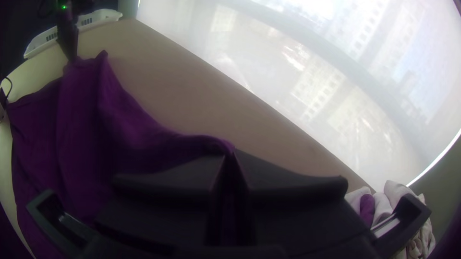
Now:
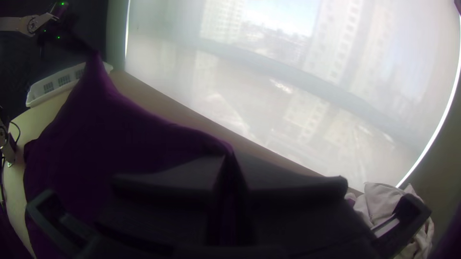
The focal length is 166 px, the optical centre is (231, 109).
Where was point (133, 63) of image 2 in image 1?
[145, 12]
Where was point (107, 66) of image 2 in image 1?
[117, 13]
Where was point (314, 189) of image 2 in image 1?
on the gripper
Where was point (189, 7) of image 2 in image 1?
out of view
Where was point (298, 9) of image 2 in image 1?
out of view
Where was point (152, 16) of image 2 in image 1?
out of view
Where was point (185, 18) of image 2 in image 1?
out of view
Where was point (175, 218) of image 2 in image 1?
on the gripper
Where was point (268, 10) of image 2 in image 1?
out of view
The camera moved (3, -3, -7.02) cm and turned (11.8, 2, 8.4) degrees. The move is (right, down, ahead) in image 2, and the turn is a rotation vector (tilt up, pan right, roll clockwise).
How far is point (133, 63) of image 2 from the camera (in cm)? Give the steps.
Match in image 1: (145, 12)
Lens distortion: too large to triangulate
Depth ≈ 104.5 cm
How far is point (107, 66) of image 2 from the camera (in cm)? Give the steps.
Match in image 1: (117, 13)
Lens distortion: too large to triangulate
Depth ≈ 70.3 cm
